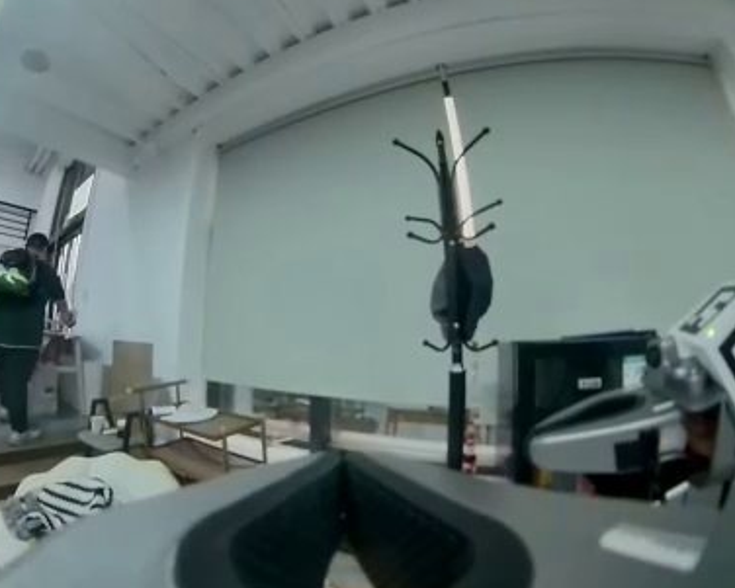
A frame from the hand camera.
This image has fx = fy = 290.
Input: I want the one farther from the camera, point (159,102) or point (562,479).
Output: point (159,102)
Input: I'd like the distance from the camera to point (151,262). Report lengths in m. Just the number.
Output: 1.86
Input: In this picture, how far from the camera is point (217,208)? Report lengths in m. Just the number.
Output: 1.94
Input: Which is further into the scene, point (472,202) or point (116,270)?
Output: point (116,270)
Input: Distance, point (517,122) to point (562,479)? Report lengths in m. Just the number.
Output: 1.53
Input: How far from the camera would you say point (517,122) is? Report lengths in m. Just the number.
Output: 1.33
